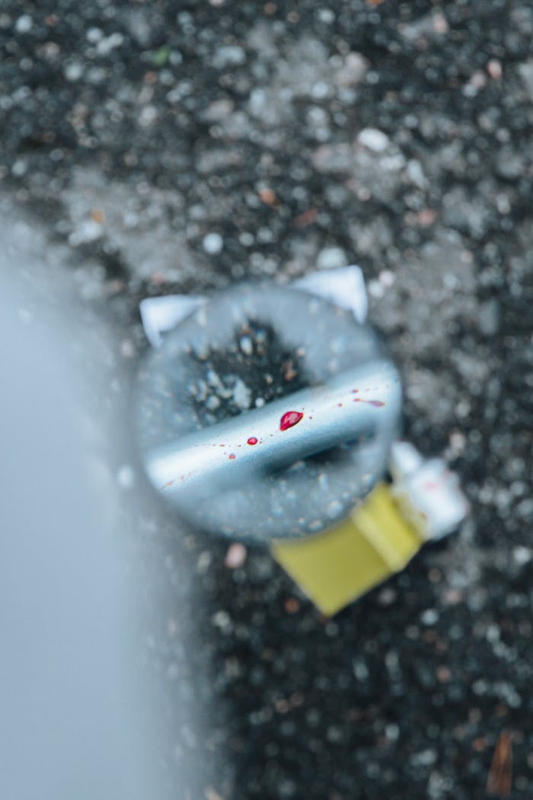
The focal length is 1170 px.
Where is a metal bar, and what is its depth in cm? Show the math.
Pixel: (279, 432)
Edge pixels: (151, 480), (398, 387)
Span in pixels = √((398 − 151)² + (480 − 387)²) = 264 px
Physical span ≈ 5.5 cm
Depth = focal length × physical span / span in pixels = 1170 × 5.5 / 264 = 24.4 cm
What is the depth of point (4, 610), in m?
0.310
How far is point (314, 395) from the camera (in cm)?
24.5
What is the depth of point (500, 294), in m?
0.311
